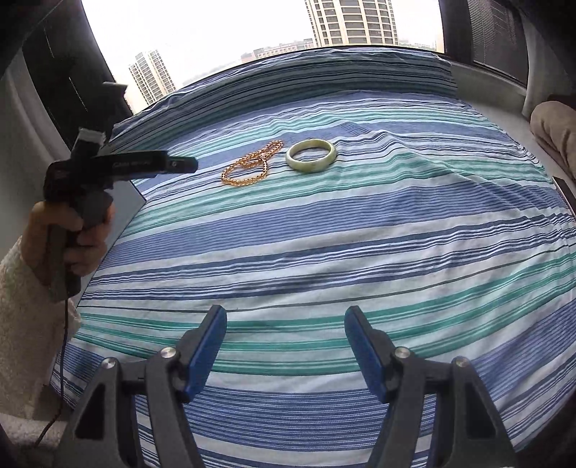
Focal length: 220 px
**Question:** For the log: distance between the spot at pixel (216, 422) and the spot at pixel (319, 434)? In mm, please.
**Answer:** Approximately 88 mm

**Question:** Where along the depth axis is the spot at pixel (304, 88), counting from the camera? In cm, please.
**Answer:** Approximately 48.5 cm

